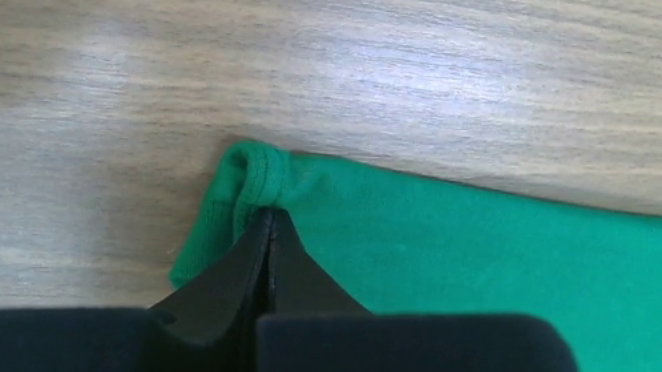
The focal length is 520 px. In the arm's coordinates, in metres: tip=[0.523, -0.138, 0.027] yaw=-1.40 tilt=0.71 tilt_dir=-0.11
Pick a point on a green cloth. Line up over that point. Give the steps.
Green cloth: pixel (622, 282)
Spot straight below the gripper: (268, 215)
Offset right in the image ~ 0.129 m
Offset up in the image ~ -0.035 m
Image right, in the arm's axes = (cos(yaw), sin(yaw)) = (cos(-1.40), sin(-1.40)) = (0.170, -0.985)
Image up, in the arm's axes = (-sin(yaw), cos(yaw)) = (0.985, 0.170)
Move = offset right * image right + offset up * image up = 0.129 * (0.170, -0.985) + (-0.035) * (0.985, 0.170) = (-0.013, -0.133) m
Target = tip + move = (0.523, -0.138) + (-0.013, -0.133) = (0.510, -0.271) m
Distance to move = sqrt((-0.013)**2 + (-0.133)**2) = 0.134 m
Lined up before moving (within 0.02 m)? 0.134 >= 0.02, so no
